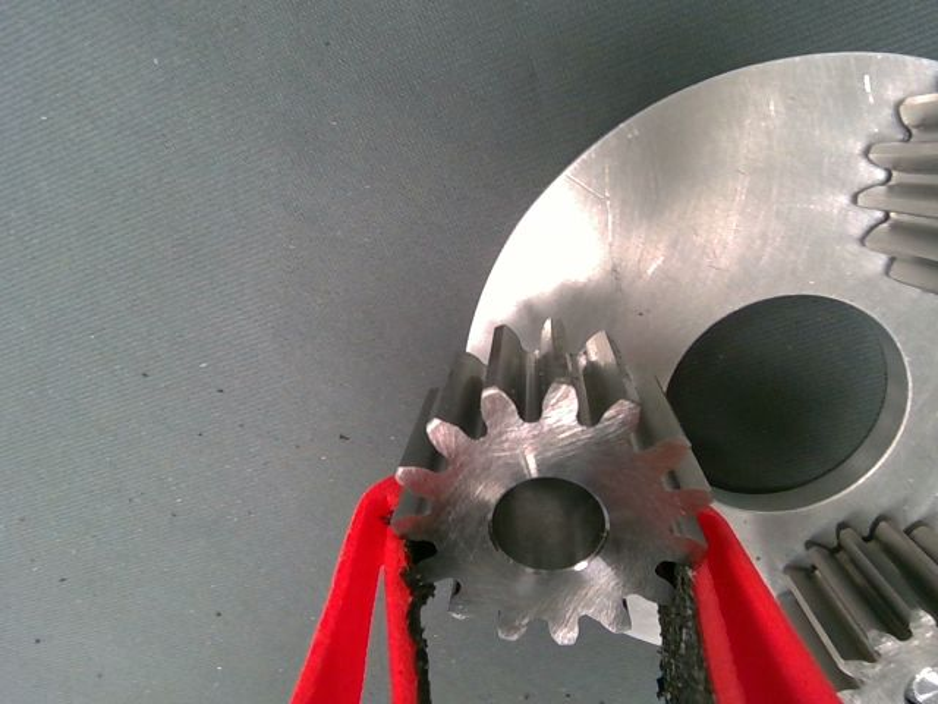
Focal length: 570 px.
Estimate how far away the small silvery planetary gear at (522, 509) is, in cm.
7.9
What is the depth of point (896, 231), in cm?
9.8
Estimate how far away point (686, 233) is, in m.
0.107
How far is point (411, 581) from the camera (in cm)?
7.6
